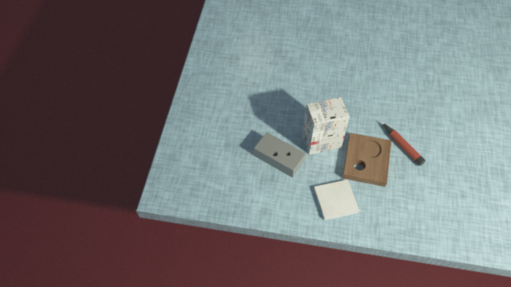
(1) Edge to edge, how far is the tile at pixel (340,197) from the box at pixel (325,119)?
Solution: 2.6 inches
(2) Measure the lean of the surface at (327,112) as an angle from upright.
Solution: 90 deg
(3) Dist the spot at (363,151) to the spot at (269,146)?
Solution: 6.4 inches
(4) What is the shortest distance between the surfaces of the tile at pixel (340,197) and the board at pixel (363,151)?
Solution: 0.2 inches
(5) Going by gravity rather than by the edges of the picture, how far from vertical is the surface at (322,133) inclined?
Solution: 0 deg
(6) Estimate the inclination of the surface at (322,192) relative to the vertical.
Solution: 89 deg
